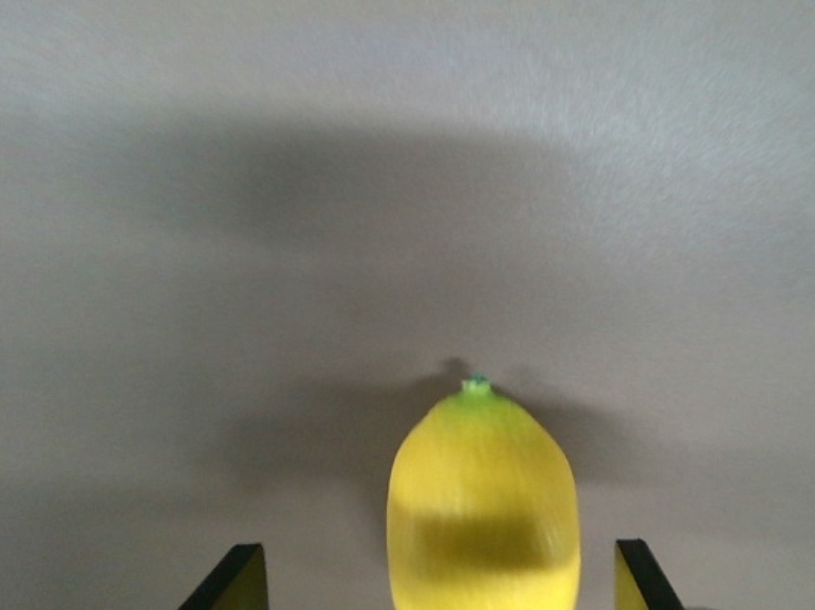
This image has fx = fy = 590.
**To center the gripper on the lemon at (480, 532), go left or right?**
right

